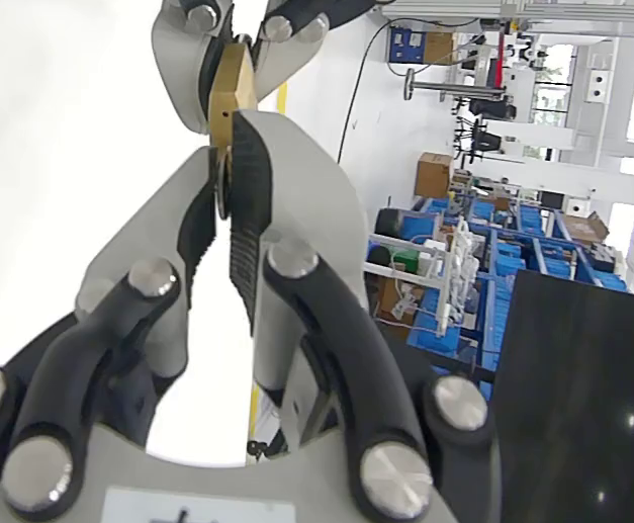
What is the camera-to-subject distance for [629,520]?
2.18 metres

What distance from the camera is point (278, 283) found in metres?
0.09

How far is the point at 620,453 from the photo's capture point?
7.016 ft

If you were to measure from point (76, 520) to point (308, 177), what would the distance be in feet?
0.24

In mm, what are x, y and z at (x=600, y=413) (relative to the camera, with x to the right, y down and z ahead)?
(1011, 530, 2123)

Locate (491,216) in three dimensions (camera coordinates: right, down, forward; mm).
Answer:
(1905, -513, 5850)

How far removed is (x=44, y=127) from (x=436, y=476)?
0.24 m

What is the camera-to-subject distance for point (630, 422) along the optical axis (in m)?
2.11

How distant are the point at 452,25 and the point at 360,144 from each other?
3.215 ft

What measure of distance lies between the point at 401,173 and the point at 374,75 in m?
1.59

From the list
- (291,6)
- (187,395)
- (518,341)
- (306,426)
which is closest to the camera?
(306,426)

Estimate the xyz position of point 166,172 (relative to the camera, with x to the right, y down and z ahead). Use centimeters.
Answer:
(-10.5, -6.2, 34.0)

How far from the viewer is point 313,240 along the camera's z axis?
0.324 feet

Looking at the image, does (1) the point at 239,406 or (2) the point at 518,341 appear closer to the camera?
(1) the point at 239,406

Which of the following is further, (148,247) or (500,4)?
(500,4)

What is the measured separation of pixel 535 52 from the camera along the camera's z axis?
5.81m

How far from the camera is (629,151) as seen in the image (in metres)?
6.03

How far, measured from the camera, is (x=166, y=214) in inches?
3.89

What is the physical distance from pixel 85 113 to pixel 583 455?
7.663ft

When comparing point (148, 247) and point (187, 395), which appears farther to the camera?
point (187, 395)

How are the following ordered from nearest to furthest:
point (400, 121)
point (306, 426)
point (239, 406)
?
point (306, 426), point (239, 406), point (400, 121)

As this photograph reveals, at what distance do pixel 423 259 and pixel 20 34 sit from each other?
135.07 inches

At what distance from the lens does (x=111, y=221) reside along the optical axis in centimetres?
30.0
